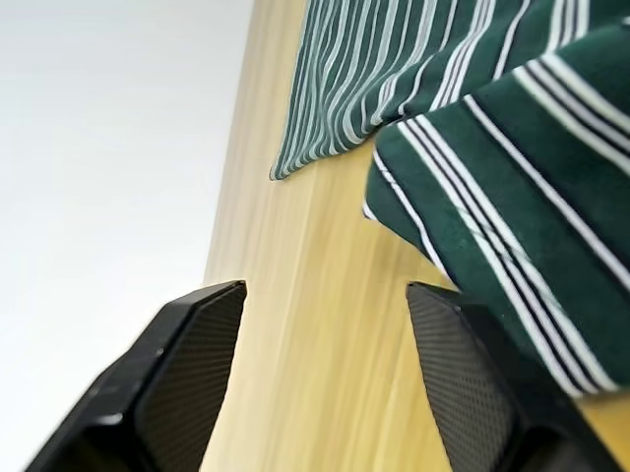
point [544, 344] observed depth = 3.6 inches
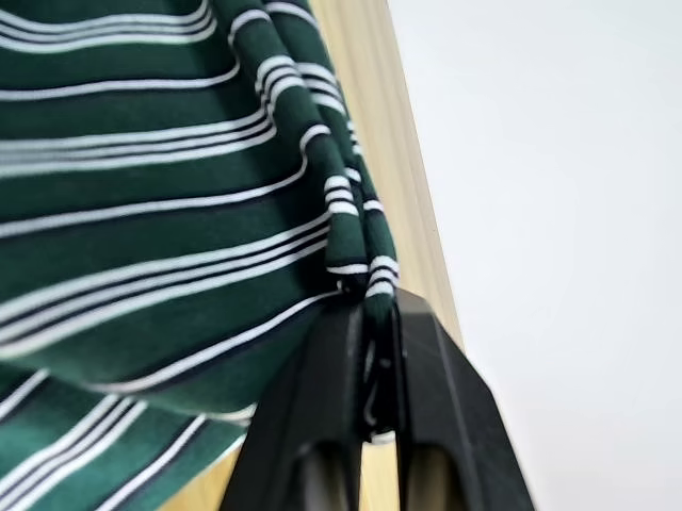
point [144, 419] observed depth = 3.7 inches
